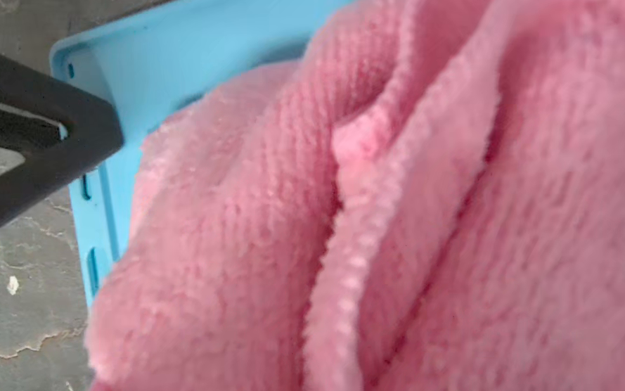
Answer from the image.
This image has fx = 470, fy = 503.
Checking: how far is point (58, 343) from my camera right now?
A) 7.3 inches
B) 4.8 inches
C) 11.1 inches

A

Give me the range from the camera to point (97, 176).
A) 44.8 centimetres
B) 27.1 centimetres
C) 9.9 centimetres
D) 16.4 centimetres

D

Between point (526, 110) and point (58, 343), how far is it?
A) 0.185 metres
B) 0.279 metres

A

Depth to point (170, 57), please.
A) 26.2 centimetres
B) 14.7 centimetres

B

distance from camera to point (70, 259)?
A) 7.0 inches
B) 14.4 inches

A

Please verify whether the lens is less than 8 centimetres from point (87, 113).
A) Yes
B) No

B

